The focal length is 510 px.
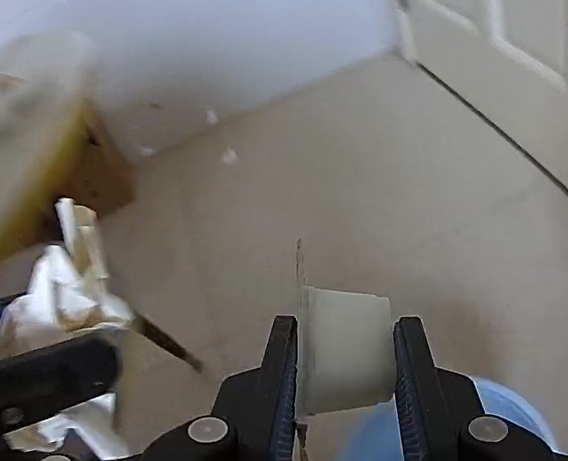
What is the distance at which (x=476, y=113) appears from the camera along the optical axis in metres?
1.24

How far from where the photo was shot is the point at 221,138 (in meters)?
1.51

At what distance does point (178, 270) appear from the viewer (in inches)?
46.66

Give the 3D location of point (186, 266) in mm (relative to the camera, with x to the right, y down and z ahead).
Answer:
(-231, 85, 1186)

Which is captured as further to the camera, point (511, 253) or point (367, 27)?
point (367, 27)

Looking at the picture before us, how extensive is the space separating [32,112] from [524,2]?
883 mm

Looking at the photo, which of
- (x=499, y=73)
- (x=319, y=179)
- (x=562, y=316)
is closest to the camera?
(x=562, y=316)

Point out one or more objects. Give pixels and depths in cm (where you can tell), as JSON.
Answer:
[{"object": "round table", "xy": [19, 122], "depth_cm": 27.3}, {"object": "small white plastic cup", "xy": [348, 348]}, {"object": "paper", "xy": [64, 290]}]

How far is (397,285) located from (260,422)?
36.26 inches

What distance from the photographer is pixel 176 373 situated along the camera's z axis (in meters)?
0.99

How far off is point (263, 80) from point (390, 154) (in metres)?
0.52

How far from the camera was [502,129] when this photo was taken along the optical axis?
114.8 cm

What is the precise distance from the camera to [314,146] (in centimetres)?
133.9

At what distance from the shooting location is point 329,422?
0.83 meters

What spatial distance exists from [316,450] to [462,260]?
46.1 centimetres

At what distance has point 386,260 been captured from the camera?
3.351 ft

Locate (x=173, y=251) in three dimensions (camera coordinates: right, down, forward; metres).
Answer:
(-0.271, 0.053, 1.235)

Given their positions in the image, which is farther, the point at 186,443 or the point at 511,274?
the point at 511,274
